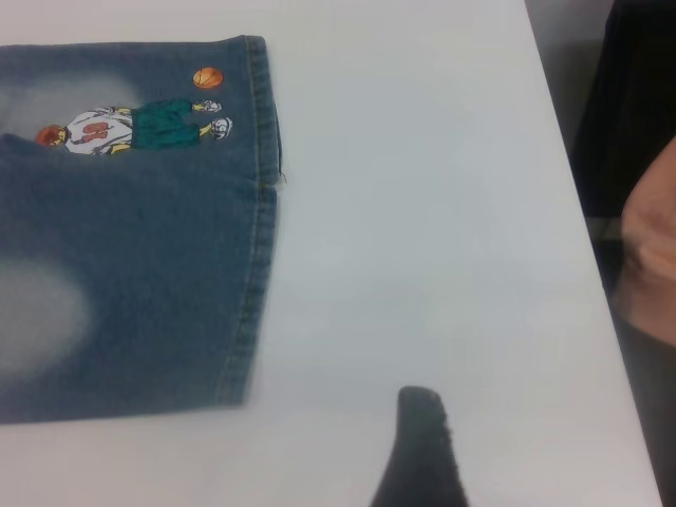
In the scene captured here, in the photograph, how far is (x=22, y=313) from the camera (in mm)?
470

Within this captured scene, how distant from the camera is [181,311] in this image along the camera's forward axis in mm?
465

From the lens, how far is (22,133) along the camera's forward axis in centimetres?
57.1

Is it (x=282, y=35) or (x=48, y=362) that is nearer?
(x=48, y=362)

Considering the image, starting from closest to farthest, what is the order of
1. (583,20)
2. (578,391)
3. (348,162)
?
(578,391) < (348,162) < (583,20)

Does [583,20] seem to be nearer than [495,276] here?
No

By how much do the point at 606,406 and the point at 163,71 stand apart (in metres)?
0.478

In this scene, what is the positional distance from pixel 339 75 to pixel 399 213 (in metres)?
0.174

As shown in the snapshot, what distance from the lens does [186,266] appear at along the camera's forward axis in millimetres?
483

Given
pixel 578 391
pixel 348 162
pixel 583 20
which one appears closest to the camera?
pixel 578 391

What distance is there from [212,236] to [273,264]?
5.4cm

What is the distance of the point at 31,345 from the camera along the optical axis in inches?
17.91

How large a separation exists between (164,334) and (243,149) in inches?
7.16

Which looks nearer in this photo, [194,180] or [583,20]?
[194,180]

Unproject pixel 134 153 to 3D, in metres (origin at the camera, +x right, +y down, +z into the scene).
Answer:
(-0.169, -0.090, 0.551)

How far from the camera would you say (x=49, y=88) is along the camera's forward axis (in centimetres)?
60.4

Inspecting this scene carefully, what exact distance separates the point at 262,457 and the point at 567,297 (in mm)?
247

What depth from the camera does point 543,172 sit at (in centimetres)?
54.1

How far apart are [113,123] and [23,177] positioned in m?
0.091

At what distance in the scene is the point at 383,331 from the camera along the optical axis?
1.501 ft

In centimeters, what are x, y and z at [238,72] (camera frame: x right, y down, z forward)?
(-8.9, -17.8, 61.4)

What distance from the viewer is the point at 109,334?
1.500 ft

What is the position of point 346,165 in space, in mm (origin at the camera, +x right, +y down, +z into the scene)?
(13, -80, 547)
